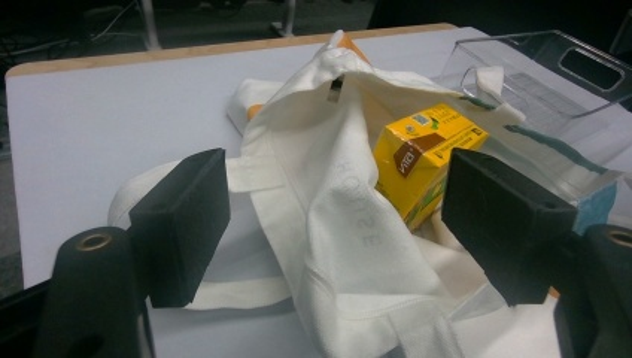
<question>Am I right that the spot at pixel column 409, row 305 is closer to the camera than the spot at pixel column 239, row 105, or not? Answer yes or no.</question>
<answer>yes</answer>
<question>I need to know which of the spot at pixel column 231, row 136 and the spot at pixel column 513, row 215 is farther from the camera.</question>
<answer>The spot at pixel column 231, row 136 is further.</answer>
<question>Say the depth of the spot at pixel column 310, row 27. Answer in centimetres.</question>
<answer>It's about 212.9cm away.</answer>
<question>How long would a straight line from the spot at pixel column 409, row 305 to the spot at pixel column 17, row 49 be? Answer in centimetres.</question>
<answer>approx 193.8cm</answer>
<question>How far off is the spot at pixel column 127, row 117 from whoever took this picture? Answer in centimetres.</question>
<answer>That's 31.3cm.</answer>
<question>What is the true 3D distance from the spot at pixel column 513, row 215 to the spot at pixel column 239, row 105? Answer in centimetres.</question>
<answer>29.1cm or so.</answer>
